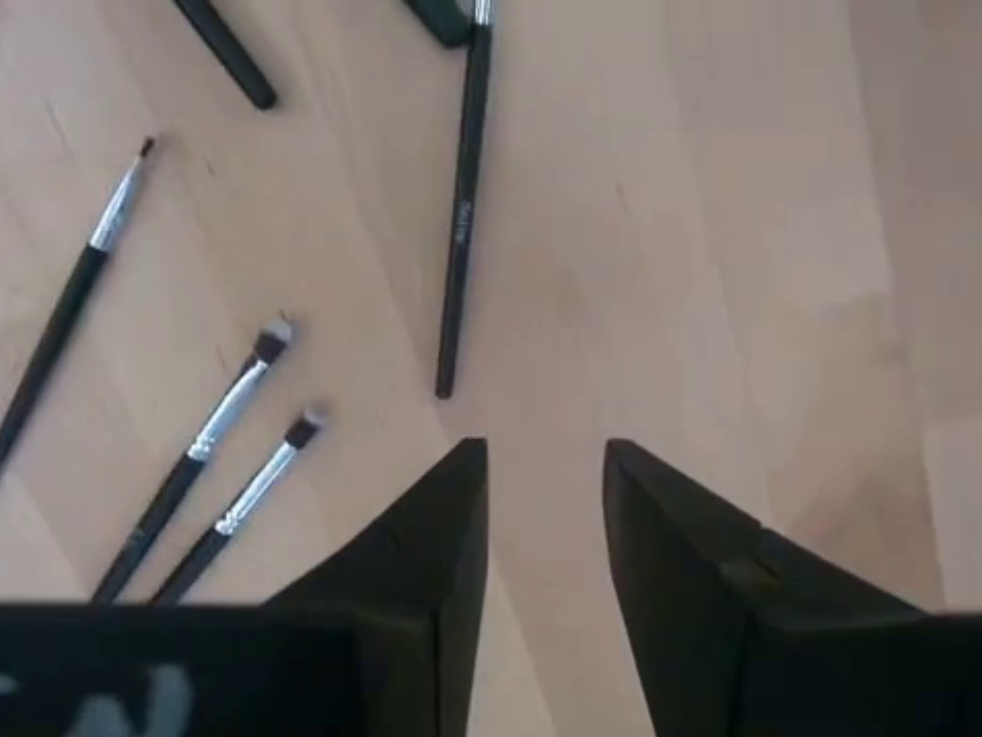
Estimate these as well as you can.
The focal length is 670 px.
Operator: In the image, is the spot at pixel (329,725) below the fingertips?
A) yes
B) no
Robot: A)
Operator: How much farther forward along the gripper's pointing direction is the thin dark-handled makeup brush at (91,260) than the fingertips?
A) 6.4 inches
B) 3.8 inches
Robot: B)
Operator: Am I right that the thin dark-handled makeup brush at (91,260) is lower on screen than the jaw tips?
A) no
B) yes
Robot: A)
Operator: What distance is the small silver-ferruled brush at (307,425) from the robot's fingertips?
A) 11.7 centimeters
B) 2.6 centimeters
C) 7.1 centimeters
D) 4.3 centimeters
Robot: A)
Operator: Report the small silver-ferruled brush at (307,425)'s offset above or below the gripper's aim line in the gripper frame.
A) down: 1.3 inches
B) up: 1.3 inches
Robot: A)
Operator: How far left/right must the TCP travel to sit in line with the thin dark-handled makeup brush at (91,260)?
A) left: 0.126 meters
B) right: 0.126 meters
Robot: A)
